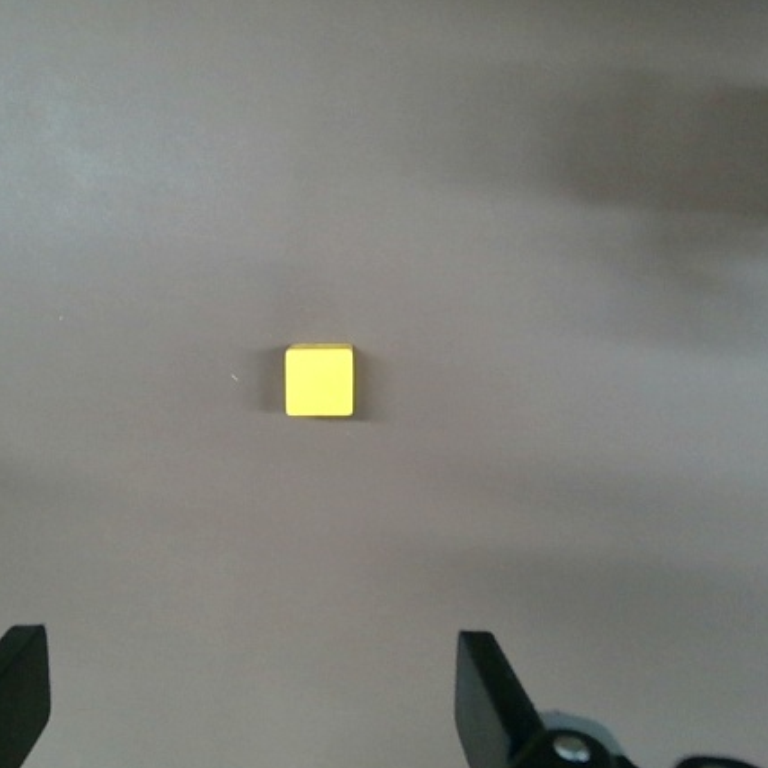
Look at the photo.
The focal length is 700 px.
To point straight at the yellow block, the robot's hand shifts in its camera picture up.
From the hand's current position, the yellow block is to the right.
The forward offset of the yellow block from the gripper's fingertips along the gripper's pointing direction is 35.5 cm.
